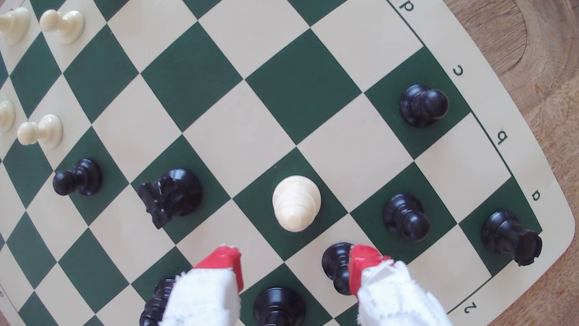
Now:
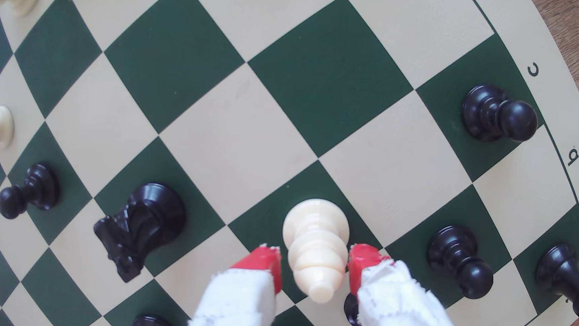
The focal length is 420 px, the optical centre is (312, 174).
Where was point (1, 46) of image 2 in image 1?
[49, 66]
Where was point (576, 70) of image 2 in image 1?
[499, 67]
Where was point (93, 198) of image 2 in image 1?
[130, 183]
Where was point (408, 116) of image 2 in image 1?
[359, 112]
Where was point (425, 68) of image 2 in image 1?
[371, 76]
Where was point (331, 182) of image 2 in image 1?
[306, 163]
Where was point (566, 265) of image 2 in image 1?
[504, 224]
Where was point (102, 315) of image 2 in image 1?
[130, 283]
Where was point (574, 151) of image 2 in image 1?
[502, 132]
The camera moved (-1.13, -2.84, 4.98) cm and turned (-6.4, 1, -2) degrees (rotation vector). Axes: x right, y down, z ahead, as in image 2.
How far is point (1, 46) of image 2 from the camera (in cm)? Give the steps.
Match in image 1: (49, 66)
Lens distortion: too large to triangulate
Estimated depth ≈ 11.9 cm
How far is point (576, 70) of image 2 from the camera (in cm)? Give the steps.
Match in image 1: (499, 67)
Lens distortion: too large to triangulate
Estimated depth ≈ 12.4 cm
